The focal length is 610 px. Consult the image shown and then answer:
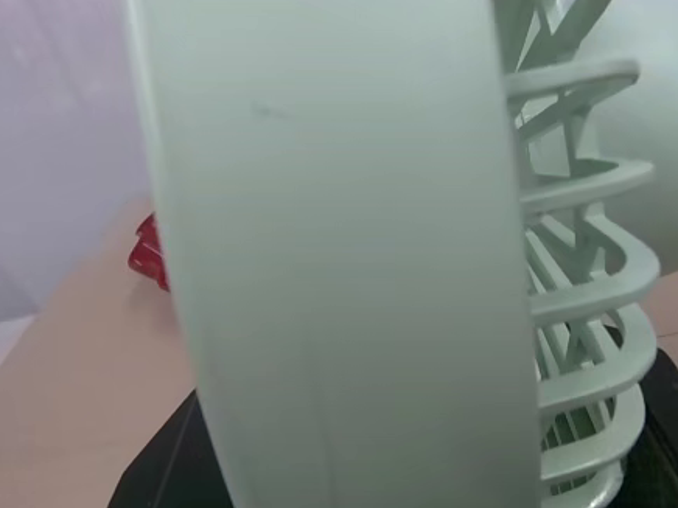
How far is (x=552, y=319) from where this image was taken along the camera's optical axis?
0.196 ft

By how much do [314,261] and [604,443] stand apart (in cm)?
3.5

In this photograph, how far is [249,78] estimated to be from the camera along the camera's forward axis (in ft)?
0.184

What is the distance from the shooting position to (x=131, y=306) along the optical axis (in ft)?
1.466

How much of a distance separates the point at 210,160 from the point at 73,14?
2.485 feet

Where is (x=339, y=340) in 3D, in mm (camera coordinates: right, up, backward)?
(0, -8, -58)

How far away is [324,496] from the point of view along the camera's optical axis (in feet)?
0.199

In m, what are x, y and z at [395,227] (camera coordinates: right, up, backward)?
(0.005, 0.002, -0.057)

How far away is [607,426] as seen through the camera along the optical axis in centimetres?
6.0

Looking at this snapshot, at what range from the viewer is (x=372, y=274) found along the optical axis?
0.057 meters

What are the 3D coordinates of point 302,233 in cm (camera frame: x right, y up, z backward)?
(-0.3, 0.2, -5.7)

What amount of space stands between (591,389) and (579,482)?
0.036 feet

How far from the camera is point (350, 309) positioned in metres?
0.058

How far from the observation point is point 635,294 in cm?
5.8

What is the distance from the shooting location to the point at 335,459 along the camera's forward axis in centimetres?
6.0
